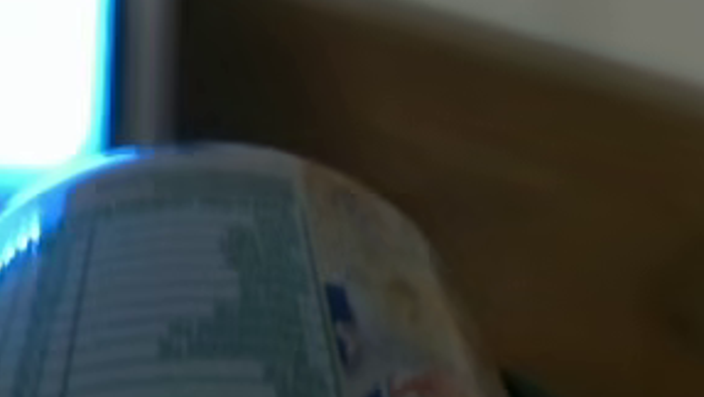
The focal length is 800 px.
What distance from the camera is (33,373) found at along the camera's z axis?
0.222 ft

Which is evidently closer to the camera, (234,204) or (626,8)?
(234,204)

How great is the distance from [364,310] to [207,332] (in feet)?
0.053

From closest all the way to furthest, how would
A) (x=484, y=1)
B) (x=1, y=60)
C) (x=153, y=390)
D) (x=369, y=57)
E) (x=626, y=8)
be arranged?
(x=153, y=390) < (x=1, y=60) < (x=369, y=57) < (x=484, y=1) < (x=626, y=8)

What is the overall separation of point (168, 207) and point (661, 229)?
253 mm

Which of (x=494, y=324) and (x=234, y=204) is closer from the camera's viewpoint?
(x=234, y=204)

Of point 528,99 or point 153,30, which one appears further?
point 528,99

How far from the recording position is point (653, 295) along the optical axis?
289 mm

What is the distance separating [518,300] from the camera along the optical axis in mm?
263

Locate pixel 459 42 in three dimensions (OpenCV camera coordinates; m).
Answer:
(0.037, -0.056, 0.298)

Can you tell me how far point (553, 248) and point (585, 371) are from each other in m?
0.039

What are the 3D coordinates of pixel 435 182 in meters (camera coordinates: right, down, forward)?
(0.025, -0.005, 0.268)

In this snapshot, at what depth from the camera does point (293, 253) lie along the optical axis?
0.081 metres

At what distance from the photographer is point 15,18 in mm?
139

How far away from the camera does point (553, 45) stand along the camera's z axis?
12.37 inches

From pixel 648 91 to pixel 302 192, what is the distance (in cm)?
27.1

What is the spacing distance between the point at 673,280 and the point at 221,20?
0.575ft

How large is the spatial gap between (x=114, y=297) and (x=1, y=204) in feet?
0.238

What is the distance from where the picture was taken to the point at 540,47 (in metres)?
0.311

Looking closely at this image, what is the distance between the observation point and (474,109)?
0.288 m

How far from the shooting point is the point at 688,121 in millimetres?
334

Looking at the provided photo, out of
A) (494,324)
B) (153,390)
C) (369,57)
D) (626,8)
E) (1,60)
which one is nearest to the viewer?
(153,390)

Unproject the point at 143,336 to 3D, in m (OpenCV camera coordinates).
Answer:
(-0.019, 0.012, 0.070)
